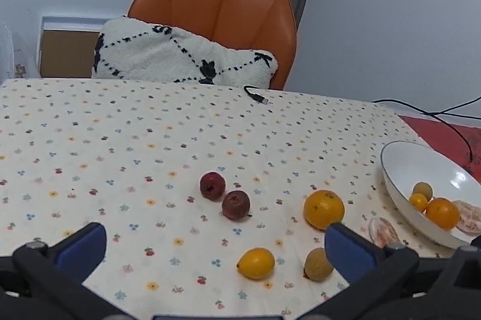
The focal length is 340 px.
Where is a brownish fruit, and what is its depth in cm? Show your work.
Location: (235, 206)
Opposite edges: (221, 205), (250, 205)
Size in pixels = 250 - 221 = 29 px
Physical size ~ 2.5 cm
Distance = focal length * physical size / size in pixels = 340 * 2.5 / 29 = 29.3 cm
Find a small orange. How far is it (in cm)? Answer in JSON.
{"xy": [441, 212], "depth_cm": 32.0}
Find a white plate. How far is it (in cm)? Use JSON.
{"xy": [408, 163], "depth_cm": 43.2}
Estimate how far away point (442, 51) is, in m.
0.973
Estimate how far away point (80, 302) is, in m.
0.066
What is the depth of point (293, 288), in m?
0.251
